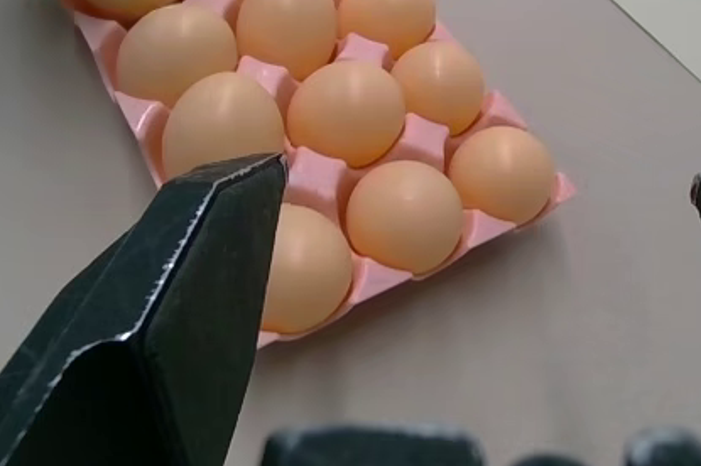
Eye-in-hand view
- required jaw opening for the egg @ (406, 211): 0.038 meters
- the egg @ (406, 211) depth (from camera): 0.209 meters
